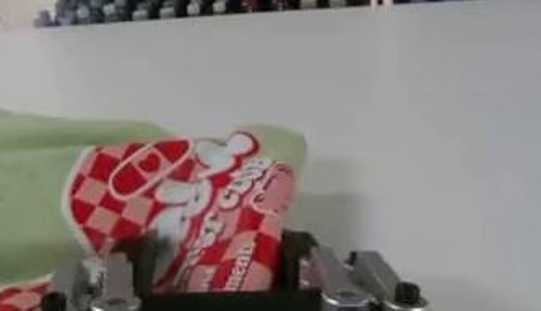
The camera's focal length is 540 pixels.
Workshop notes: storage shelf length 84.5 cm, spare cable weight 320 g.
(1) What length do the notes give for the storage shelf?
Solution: 84.5 cm
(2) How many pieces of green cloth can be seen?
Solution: One
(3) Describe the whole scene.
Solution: A light green cloth with a red and pink checkered print, white lettering and cartoon-like shapes is bunched up at a dark gripper with grey metal parts. Behind it is a broad, plain whitish-grey surface. A row of small, mostly dark objects runs along the top edge of the view.
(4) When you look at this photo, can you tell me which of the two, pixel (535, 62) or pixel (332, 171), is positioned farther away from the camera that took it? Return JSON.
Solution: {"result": "pixel (535, 62)"}
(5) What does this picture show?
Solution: A gripper at the bottom of the view is at a piece of light green fabric with a red and white printed design, in front of a plain pale surface.
